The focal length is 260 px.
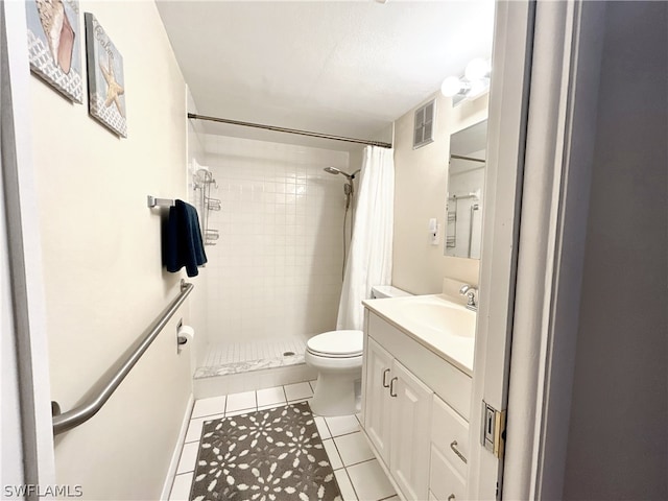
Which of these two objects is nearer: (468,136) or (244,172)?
(468,136)

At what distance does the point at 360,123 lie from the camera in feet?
7.04

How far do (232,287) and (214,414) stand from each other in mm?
1115

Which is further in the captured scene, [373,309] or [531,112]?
[373,309]

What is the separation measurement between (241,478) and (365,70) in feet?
7.22

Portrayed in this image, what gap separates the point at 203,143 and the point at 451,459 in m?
2.64

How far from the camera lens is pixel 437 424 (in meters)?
0.90

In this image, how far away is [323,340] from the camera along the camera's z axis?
1810 millimetres

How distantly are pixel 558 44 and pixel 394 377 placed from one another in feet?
3.78

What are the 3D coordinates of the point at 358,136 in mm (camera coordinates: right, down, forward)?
(227, -1059, 2439)

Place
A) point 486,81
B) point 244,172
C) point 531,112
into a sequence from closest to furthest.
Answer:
point 531,112
point 486,81
point 244,172

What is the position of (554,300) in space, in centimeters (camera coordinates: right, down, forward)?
(31, 7, 37)

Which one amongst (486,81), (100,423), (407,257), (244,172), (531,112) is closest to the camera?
(531,112)

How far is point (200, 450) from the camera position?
1457 millimetres

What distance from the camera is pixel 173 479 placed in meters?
1.27

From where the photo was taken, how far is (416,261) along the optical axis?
1865 mm

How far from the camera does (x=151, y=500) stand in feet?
3.38

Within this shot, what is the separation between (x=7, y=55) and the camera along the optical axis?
0.25 m

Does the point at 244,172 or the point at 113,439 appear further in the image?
the point at 244,172

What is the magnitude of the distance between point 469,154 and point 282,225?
1.78 m

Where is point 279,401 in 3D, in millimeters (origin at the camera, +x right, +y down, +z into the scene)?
(-393, 1080, 1886)

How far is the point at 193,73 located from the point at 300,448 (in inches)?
87.3

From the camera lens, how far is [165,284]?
121 centimetres
